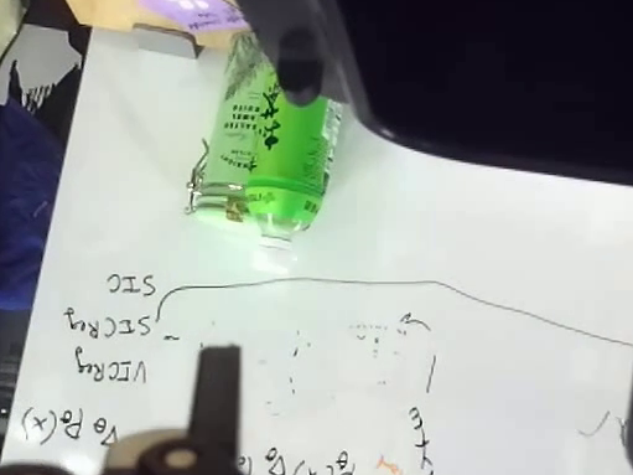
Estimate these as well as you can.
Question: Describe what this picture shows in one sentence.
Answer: A camera looks down on a white surface with upside-down handwriting in dark marker, where a clear bottle with a green label lies beside a green packet, with dark equipment intruding at the top right and bottom.

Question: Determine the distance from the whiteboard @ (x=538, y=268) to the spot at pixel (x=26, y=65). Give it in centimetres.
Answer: 237.3 centimetres.

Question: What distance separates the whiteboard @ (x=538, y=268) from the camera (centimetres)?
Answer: 87.0 centimetres.

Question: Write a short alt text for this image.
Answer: Green-labelled bottle and packet on a whiteboard covered in handwritten notes.

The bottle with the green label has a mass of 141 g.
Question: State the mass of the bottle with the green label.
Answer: 141 g

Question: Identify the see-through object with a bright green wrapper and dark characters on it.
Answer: It is a plastic drink bottle.

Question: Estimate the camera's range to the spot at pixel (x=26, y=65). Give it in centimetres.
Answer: 287.8 centimetres.

